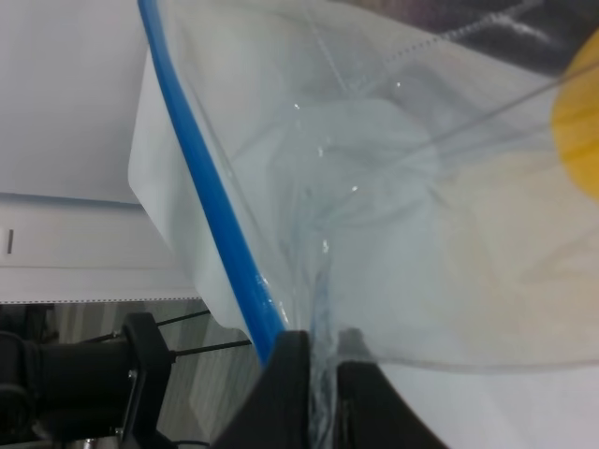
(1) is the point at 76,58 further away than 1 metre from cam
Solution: no
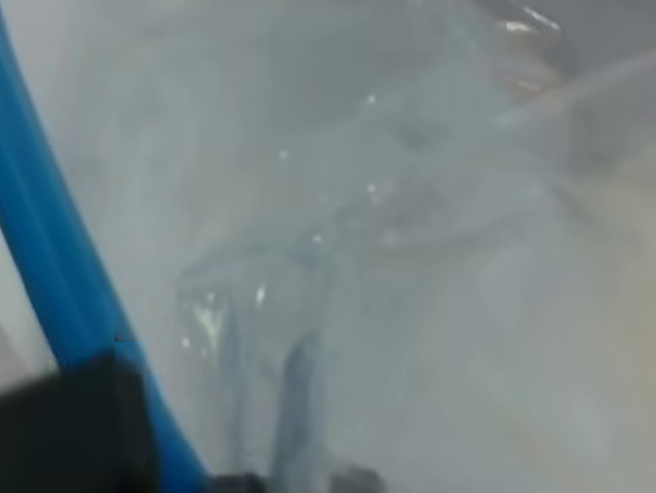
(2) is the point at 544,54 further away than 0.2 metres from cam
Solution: yes
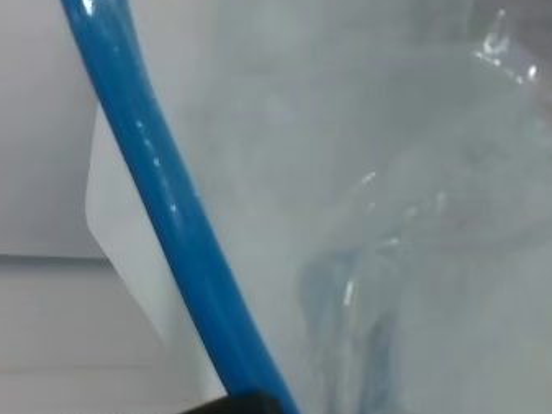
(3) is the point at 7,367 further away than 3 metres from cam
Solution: no
